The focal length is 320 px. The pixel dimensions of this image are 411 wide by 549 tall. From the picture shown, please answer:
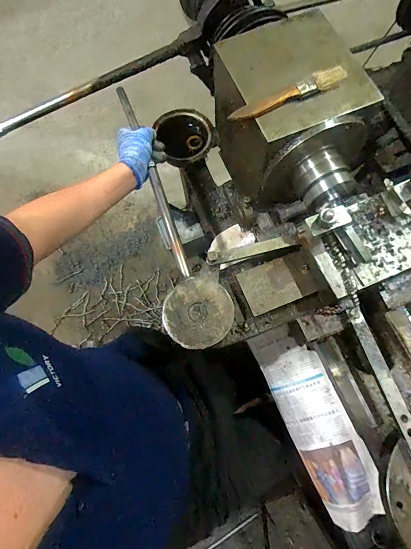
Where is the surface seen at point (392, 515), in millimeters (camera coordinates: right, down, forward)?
(232, 299, 393)

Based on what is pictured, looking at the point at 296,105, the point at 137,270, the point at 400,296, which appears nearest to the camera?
the point at 296,105

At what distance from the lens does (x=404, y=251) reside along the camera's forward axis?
16.74 inches

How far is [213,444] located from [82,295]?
97.7 cm

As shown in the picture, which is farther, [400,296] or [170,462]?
[170,462]

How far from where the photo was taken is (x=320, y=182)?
0.404m

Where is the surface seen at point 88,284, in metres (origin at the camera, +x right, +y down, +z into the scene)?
(-0.513, 0.042, 1.387)

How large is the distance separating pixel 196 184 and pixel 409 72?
42.7 cm

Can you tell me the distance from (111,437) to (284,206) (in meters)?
0.504

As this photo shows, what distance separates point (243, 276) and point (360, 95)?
0.273 m

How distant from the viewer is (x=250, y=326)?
46.0cm

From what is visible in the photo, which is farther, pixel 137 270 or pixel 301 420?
pixel 137 270

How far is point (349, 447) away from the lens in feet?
1.679

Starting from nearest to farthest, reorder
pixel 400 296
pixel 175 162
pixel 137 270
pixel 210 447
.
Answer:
pixel 400 296 < pixel 210 447 < pixel 175 162 < pixel 137 270

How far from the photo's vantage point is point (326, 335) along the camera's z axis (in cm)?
45.7

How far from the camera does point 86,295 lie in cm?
136.7

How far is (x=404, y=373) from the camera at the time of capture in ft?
1.552

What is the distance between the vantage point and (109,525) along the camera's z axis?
0.493m

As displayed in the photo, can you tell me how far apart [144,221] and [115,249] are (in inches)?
7.54

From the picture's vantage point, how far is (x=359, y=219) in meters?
0.441

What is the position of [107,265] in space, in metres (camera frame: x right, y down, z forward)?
(-0.440, -0.039, 1.417)

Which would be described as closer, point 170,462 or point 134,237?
point 170,462

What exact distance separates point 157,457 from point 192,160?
0.582 meters
